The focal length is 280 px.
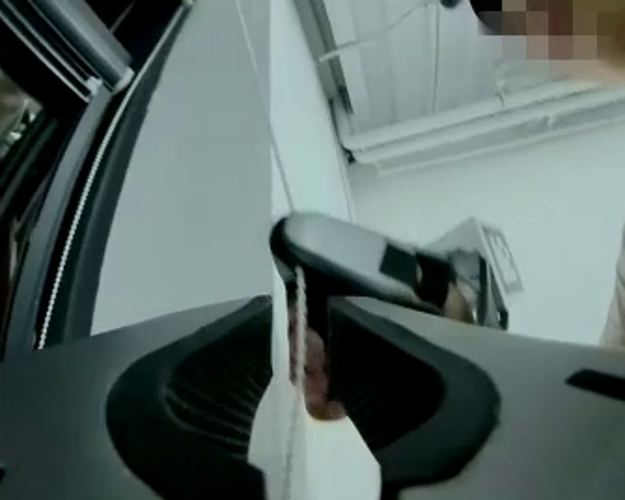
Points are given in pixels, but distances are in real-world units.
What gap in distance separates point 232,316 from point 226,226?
180 mm

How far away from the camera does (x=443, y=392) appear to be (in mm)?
67

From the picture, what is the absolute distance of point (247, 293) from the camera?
0.247 meters

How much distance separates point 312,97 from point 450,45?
4.095ft

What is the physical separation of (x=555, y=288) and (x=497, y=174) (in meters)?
0.838

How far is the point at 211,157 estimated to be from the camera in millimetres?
307

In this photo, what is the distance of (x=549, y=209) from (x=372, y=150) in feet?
4.215

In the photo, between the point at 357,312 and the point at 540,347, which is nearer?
the point at 540,347

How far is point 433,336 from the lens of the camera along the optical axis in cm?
8.4

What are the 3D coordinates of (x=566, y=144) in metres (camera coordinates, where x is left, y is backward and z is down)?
(-1.935, -1.628, -0.647)

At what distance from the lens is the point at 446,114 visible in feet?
4.667

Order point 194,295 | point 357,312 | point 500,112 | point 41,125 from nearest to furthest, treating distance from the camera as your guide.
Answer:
point 357,312
point 194,295
point 41,125
point 500,112

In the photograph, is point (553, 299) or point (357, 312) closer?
point (357, 312)

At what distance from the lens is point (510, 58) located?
54.41 inches

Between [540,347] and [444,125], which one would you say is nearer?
[540,347]

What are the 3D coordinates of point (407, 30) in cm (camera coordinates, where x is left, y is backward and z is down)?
(-55.6, -120.7, -117.6)

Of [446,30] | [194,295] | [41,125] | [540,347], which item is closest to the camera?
[540,347]

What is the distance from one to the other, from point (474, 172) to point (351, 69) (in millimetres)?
1159

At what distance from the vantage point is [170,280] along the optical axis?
27.4cm

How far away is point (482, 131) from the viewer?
1.496 m

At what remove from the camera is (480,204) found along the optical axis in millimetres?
1732

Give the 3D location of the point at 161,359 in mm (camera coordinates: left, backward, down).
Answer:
(41, -76, 33)

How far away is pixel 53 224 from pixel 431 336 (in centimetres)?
39.7
